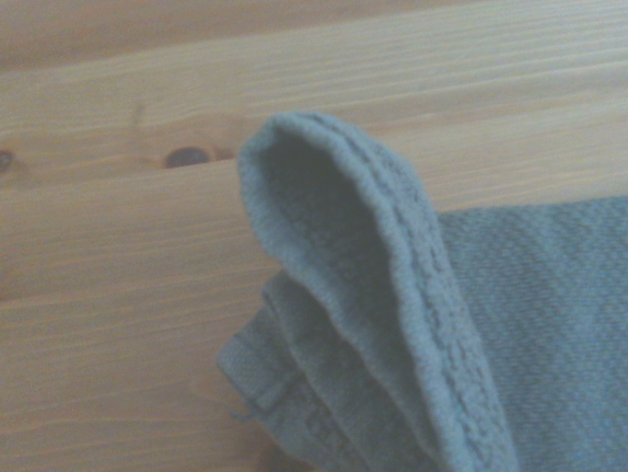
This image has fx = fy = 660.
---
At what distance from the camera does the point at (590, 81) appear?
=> It's about 318 mm away.
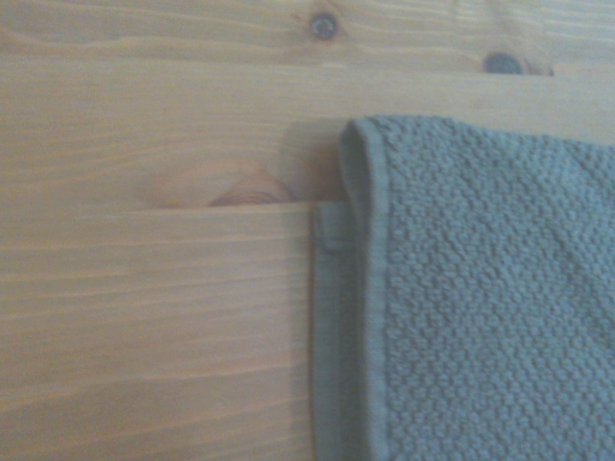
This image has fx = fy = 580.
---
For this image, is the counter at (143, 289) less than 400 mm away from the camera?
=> yep
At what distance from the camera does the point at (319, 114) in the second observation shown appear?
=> The point at (319, 114) in the second observation shown sits about 205 mm away.
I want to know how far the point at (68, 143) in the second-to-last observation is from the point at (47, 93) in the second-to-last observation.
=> Best guess: 26 mm.
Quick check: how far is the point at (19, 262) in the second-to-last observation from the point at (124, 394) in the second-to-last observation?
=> About 73 mm.
